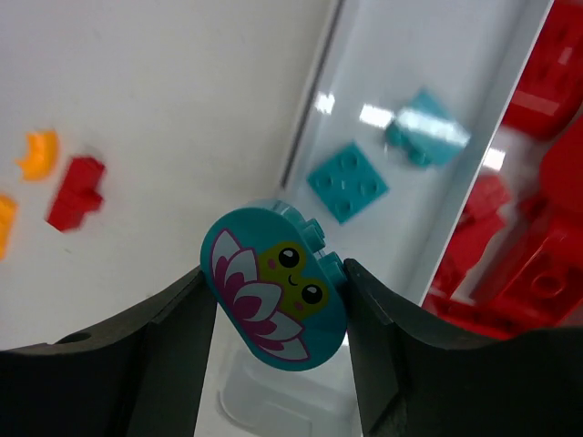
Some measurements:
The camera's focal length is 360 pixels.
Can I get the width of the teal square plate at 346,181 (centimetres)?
Maybe 3.0 cm.
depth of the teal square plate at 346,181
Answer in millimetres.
181 mm.
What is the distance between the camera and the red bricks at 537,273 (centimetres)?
Its depth is about 16.6 cm.
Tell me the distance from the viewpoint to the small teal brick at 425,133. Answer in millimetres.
Its depth is about 161 mm.
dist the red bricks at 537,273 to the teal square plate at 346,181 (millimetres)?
Approximately 99 mm.
